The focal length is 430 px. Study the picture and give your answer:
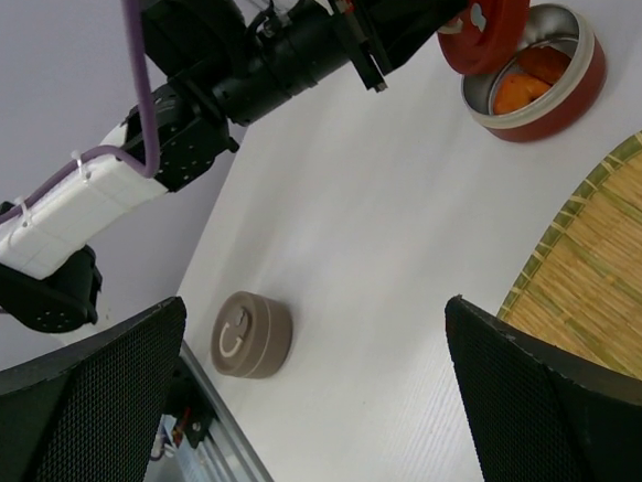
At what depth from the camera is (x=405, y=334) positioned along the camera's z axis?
0.448m

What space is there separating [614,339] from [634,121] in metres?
0.177

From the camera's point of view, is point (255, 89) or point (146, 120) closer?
point (146, 120)

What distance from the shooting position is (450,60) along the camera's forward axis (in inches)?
15.25

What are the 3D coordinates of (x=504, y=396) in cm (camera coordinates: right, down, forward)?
(4.4, 3.7, 10.1)

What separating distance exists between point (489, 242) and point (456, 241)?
37 mm

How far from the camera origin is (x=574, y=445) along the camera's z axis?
0.074 m

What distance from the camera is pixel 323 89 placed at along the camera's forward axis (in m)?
0.737

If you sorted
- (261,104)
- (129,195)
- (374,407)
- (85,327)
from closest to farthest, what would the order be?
(261,104) → (129,195) → (374,407) → (85,327)

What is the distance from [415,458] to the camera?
39.5cm

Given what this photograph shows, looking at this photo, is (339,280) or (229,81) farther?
(339,280)

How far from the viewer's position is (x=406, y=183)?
0.516m

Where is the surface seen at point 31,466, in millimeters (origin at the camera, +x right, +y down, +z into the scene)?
(-47, 37, 70)

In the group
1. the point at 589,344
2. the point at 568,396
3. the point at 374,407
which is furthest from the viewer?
the point at 374,407

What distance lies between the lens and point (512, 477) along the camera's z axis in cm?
9.7

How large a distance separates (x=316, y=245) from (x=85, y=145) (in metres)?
0.545

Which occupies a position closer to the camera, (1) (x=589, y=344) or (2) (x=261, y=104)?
(1) (x=589, y=344)

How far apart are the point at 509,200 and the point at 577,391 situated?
14.28 inches

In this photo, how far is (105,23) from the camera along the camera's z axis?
808 millimetres

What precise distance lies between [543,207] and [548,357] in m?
0.326

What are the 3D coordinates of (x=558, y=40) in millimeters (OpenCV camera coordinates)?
(214, -181, 386)

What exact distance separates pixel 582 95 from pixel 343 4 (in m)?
0.220

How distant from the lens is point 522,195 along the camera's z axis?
0.396 m
